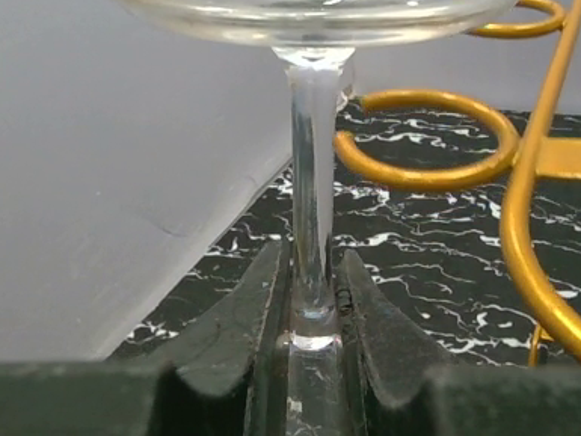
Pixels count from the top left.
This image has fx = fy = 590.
Operator: depth from camera for the spot at (119, 263)
(in cm)
Robot: Roughly 58.1 cm.
Operator: Which is nearest the camera out of the spot at (162, 132) and the spot at (2, 302)?
Robot: The spot at (2, 302).
Operator: Find the depth of the spot at (144, 233). (in cm)
Robot: Roughly 60.3 cm.
Operator: Quick one: depth of the spot at (210, 284)? (in cm)
Robot: Roughly 60.9 cm.
Operator: How much is the distance from the spot at (2, 302) to the spot at (210, 284)? (in cm)
Robot: Roughly 19.4 cm.
